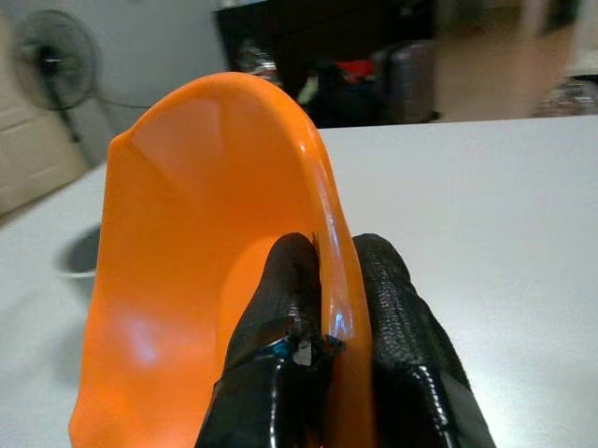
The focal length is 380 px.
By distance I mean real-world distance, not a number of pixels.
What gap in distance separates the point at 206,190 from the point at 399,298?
109mm

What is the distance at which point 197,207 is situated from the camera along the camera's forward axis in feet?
0.54

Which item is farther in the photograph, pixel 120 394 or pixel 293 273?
pixel 120 394

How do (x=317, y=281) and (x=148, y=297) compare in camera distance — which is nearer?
(x=317, y=281)

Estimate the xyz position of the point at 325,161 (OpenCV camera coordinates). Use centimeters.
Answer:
(0.5, -1.2, 7.5)

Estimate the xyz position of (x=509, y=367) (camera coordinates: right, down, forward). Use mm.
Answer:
(124, 86, 225)

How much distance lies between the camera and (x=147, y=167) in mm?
163

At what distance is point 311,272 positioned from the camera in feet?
0.24

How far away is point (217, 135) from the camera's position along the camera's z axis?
13.0 cm

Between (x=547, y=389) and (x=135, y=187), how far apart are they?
23.9 cm

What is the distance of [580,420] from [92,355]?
0.808 feet

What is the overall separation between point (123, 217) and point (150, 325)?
0.176 ft

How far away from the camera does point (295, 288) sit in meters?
0.07

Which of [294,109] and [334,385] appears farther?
[294,109]

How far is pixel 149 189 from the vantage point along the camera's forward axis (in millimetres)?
167

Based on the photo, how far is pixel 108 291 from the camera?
186 mm

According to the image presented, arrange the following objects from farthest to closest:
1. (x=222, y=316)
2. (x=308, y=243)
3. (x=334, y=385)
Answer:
(x=222, y=316)
(x=308, y=243)
(x=334, y=385)

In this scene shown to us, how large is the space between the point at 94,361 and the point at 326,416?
166 mm

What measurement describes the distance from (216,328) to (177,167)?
0.245 ft

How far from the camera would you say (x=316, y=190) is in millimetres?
72

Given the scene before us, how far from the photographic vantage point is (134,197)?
170 millimetres

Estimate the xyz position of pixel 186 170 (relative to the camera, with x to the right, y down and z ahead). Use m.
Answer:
(-0.046, -0.021, 0.154)

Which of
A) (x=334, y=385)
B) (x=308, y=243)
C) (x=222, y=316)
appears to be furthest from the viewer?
(x=222, y=316)
